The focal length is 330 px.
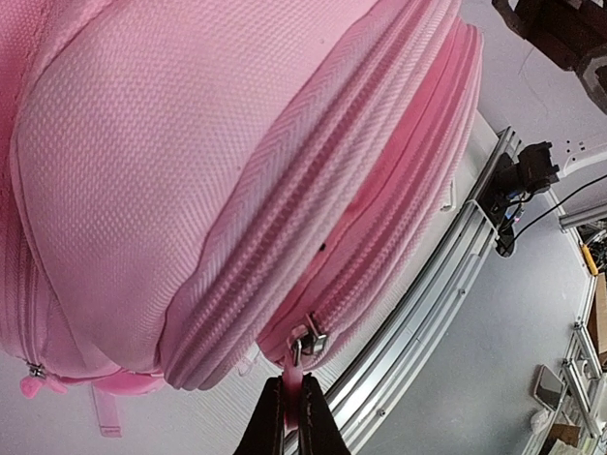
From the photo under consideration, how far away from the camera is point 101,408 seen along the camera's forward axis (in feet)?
0.989

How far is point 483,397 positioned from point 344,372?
309 millimetres

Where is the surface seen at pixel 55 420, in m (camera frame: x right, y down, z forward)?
(-0.299, 0.238, 0.273)

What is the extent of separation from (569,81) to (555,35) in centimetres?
51.3

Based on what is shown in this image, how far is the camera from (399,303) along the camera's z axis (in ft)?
1.567

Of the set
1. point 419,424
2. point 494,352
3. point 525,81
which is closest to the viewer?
point 419,424

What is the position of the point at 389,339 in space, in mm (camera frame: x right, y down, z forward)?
(125, 161, 448)

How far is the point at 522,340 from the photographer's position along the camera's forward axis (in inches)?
22.11

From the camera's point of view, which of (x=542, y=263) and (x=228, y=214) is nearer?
(x=228, y=214)

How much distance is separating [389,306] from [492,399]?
1.037 ft

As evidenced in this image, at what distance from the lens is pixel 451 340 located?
0.491 m

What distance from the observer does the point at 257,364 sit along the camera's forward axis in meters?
0.385

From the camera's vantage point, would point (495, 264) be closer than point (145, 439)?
No

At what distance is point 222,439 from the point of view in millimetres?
343

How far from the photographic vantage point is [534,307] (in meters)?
0.598

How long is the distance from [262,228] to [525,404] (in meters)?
0.766

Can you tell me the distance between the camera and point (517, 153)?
69.5 cm

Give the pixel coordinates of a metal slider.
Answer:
(310,338)
